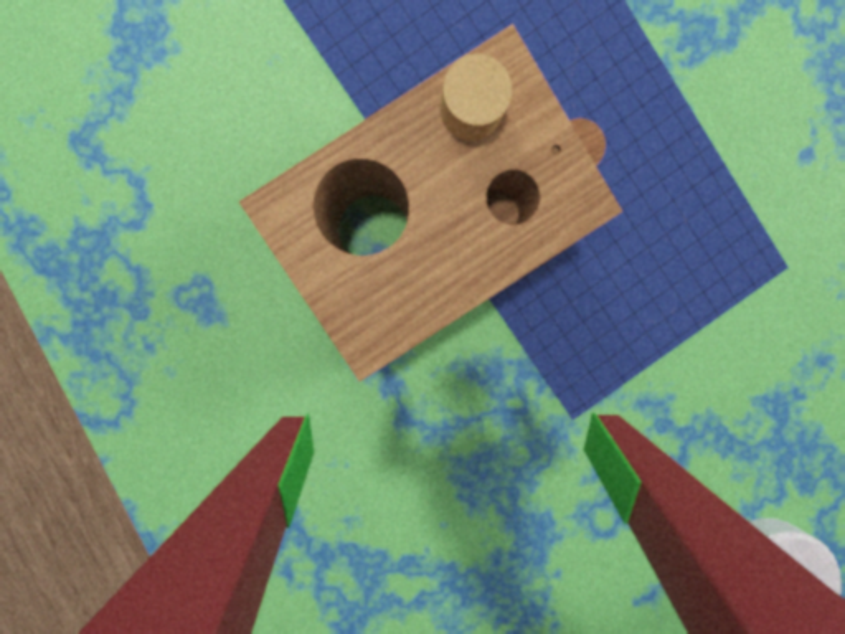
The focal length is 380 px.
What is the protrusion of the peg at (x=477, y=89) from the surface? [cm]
2.0

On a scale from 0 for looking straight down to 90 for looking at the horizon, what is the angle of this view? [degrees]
4

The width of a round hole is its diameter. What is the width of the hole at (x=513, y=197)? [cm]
3.0

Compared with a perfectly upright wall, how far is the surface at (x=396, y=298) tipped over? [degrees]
90

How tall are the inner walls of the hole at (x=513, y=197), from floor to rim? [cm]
4.1

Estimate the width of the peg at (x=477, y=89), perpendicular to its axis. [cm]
3.3

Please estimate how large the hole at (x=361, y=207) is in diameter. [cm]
5.1

